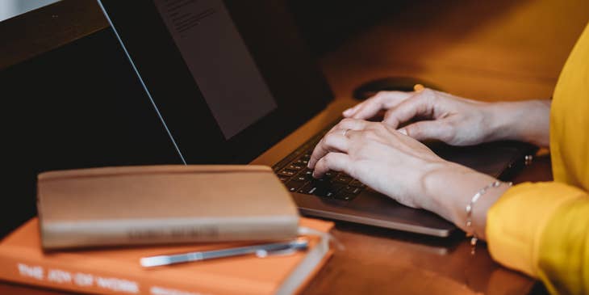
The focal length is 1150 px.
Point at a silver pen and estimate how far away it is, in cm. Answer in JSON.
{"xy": [227, 252], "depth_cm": 90.5}
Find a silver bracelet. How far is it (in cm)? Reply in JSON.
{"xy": [471, 206], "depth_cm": 100.7}
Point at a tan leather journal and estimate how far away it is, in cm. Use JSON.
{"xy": [163, 204], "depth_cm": 90.9}
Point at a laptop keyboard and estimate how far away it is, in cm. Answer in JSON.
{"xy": [306, 179], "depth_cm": 113.4}
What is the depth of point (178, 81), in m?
1.152
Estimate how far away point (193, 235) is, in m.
0.899
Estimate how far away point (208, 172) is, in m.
0.955
